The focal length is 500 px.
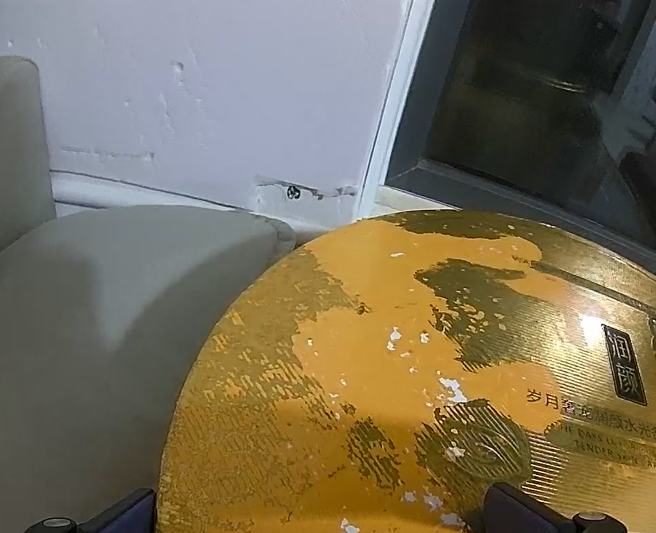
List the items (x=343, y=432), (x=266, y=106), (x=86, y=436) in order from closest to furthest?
(x=343, y=432)
(x=86, y=436)
(x=266, y=106)

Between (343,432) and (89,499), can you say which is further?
(89,499)

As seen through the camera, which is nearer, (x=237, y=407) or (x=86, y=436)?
(x=237, y=407)

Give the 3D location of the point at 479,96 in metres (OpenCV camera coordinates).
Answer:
(0.153, -0.181, 0.486)

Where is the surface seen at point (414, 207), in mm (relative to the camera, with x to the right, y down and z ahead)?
(90, -64, 526)

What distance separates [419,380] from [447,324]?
32 mm

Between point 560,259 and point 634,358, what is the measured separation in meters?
0.066

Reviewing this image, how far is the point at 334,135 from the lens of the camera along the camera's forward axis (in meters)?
0.420

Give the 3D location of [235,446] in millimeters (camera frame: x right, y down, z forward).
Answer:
(-27, 51, 136)

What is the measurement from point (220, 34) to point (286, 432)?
1.158 ft

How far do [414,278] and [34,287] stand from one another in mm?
276

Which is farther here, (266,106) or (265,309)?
(266,106)

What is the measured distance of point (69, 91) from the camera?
43.5cm

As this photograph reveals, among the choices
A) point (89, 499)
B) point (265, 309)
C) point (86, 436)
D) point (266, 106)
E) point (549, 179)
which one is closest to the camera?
point (265, 309)

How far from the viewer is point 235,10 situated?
0.370 metres

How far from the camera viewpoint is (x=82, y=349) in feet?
0.924

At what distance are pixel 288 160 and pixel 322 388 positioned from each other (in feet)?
1.041

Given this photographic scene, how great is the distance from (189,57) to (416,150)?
0.249 metres

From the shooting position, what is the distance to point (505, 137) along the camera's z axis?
0.505m

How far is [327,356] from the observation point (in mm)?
167

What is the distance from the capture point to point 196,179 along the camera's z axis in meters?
0.470

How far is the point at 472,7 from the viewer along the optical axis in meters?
0.431

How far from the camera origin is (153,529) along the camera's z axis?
10.9 centimetres
